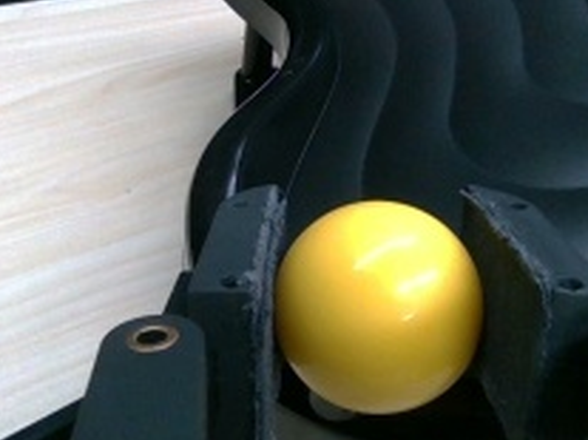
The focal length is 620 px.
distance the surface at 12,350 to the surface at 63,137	12.2 cm
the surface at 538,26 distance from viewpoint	18.1 cm
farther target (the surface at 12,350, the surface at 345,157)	the surface at 12,350
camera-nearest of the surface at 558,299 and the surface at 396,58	the surface at 558,299
